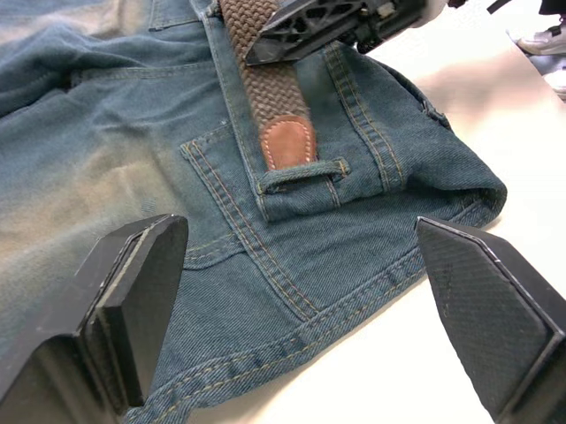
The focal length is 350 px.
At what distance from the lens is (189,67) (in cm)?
24.9

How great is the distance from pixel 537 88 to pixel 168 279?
27.2 centimetres

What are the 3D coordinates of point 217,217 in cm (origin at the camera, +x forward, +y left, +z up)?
(21.0, 4.0, -0.4)

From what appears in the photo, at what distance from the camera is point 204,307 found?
184 mm

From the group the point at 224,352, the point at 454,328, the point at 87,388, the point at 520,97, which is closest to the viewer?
the point at 87,388

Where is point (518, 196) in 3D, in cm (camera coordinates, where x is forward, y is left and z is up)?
(20.2, -13.8, 0.8)

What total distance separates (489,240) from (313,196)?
125mm

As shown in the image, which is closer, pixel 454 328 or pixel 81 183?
pixel 454 328

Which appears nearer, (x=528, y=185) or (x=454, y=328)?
(x=454, y=328)

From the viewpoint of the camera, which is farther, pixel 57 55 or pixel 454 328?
pixel 57 55

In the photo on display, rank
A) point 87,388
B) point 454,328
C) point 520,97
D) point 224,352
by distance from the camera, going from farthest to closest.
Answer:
point 520,97
point 224,352
point 454,328
point 87,388

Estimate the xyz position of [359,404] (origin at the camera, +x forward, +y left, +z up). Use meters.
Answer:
(0.161, -0.036, -0.090)

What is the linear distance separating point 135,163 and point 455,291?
0.20 metres

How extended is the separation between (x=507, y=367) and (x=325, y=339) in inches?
4.33

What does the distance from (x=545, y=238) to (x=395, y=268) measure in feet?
0.29

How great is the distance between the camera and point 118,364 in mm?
66

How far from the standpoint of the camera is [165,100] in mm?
241

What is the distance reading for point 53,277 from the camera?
184 millimetres

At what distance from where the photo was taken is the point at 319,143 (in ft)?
0.68

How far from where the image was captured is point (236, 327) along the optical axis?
17.6cm

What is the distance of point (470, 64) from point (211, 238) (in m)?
0.22

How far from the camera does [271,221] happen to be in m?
0.20

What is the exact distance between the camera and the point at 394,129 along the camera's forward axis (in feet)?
0.67
